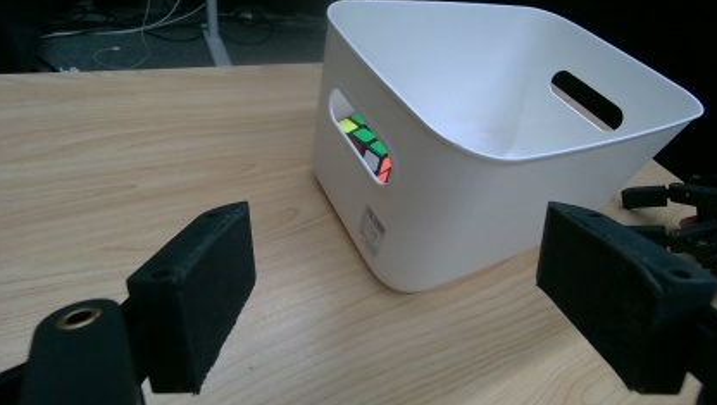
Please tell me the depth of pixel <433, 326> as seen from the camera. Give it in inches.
approx. 10.8 in
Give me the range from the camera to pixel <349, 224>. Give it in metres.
approx. 0.296 m
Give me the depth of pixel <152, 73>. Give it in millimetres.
approx. 409 mm
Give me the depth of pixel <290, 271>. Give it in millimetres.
approx. 280 mm
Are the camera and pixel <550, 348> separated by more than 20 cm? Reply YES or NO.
YES
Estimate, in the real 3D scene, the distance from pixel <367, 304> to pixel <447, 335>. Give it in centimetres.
approx. 6.2 cm
